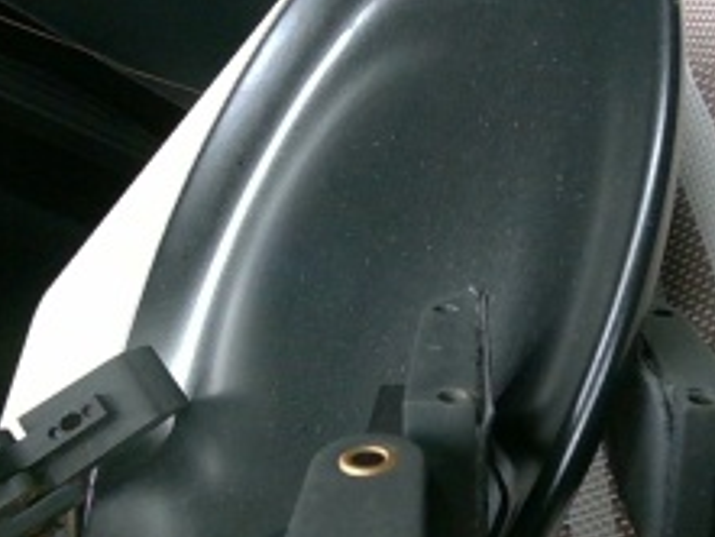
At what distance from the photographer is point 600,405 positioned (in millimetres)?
75

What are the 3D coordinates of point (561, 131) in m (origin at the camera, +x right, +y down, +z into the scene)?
(0.036, -0.025, 0.122)

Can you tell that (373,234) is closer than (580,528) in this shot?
No

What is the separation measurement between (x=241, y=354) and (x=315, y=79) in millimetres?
94

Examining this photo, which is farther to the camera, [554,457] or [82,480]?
[82,480]

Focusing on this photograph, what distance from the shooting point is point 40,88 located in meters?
1.668

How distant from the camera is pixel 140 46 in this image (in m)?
1.766

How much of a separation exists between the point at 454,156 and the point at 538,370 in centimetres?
9.0

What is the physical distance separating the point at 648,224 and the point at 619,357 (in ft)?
0.051

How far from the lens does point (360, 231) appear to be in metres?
0.198

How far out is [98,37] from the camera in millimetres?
1733

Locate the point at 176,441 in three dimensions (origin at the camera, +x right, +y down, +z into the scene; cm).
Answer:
(-5.5, 5.4, 23.0)

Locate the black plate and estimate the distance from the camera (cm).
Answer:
[451, 124], 17.7 cm

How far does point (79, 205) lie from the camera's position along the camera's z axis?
5.875ft

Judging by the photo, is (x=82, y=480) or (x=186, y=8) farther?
(x=186, y=8)

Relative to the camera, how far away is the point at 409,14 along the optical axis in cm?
21.2

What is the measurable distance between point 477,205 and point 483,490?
0.092m

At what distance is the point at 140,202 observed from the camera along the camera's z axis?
559 millimetres
